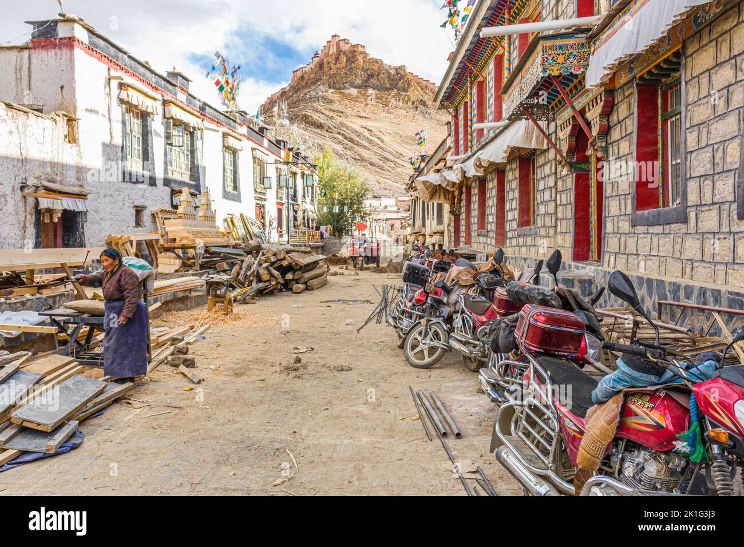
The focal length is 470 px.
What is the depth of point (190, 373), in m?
6.42
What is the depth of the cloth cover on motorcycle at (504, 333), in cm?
412.1
